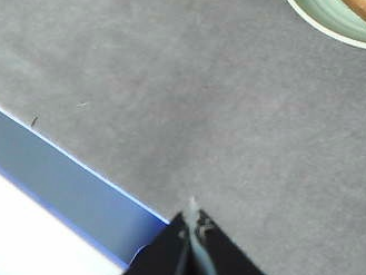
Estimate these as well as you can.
Tell me if the spot at column 133, row 29 is farther away than the spot at column 268, row 247.
yes
In this image, which is closer: the spot at column 97, row 84 or the spot at column 304, row 88?
The spot at column 304, row 88 is nearer.
Which is nearer to the camera, would you say: the spot at column 217, row 33 or the spot at column 355, row 87?
The spot at column 355, row 87, by the look of it.
Tell me the distance from the camera to the spot at column 233, row 198.
The spot at column 233, row 198 sits about 0.345 m away.
Could you work out the distance between the spot at column 233, row 198 and the spot at column 355, row 87?
I'd say 0.111 m.
Can you estimate how far the spot at column 97, row 84 is from the spot at column 304, row 88?
Approximately 0.171 m.
Estimate the distance that separates the spot at column 217, row 33 and the spot at column 268, row 247.
0.166 m or so.
